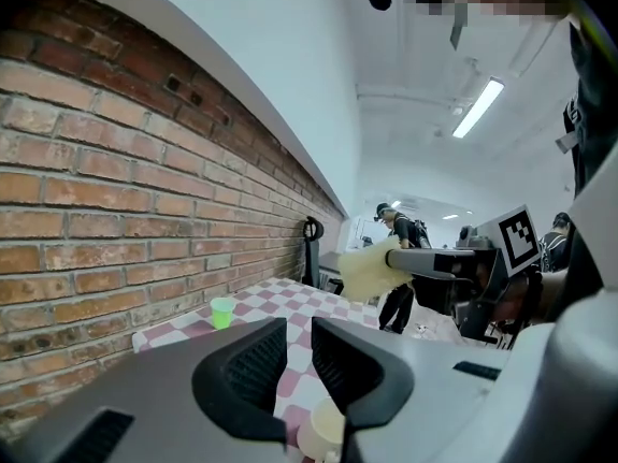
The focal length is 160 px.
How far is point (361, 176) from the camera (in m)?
3.230
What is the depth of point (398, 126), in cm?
226.3
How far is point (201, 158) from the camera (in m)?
0.396
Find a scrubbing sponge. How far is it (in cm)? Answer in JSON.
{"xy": [368, 276], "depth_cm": 20.2}
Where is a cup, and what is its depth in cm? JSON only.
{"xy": [221, 305], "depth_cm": 43.5}
